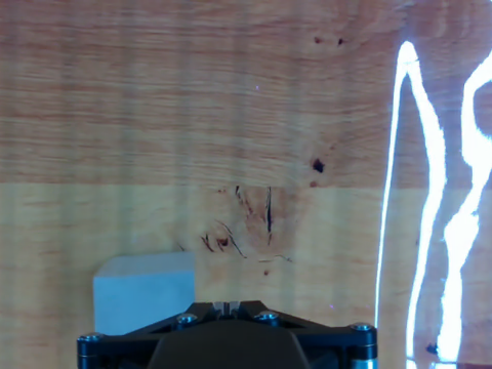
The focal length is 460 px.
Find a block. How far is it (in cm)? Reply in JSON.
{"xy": [142, 283], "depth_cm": 27.8}
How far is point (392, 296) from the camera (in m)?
0.357
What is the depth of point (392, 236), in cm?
35.5
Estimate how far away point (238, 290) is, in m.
0.346
